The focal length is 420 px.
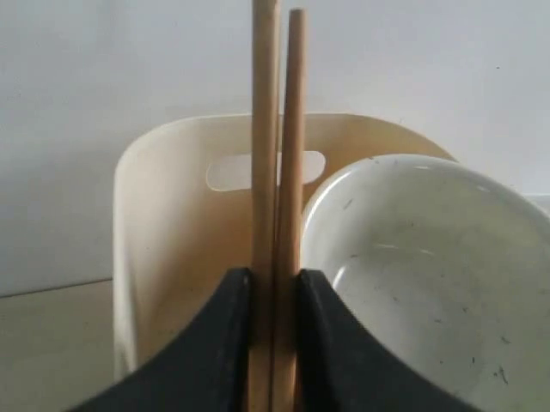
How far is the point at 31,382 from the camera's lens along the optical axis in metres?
0.246

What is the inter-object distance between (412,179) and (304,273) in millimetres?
106

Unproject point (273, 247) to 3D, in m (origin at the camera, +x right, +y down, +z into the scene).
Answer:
(0.000, 0.016, 0.109)

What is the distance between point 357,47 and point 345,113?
0.039 meters

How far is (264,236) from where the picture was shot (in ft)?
0.351

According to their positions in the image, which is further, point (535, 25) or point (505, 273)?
point (535, 25)

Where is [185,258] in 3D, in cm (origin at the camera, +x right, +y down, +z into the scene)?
(-5.8, 4.7, 27.7)

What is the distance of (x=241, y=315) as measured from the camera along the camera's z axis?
91 millimetres

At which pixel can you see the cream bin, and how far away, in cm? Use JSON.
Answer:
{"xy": [172, 233], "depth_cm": 24.8}

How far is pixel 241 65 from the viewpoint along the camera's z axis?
0.767 feet

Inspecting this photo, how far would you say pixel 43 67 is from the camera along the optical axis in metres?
0.201

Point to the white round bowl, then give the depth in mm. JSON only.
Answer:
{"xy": [412, 274], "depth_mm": 201}

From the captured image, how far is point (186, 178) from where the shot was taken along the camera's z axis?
235 millimetres

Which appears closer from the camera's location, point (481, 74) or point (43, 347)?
point (43, 347)

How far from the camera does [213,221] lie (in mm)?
271

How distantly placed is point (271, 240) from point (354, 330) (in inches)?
1.26

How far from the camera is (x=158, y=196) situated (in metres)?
0.213

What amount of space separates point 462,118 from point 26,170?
11.59 inches

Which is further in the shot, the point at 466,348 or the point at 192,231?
the point at 192,231
